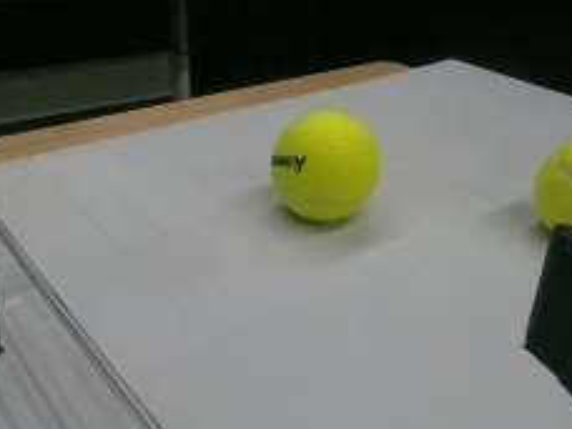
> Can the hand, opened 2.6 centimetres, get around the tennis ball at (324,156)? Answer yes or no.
No.
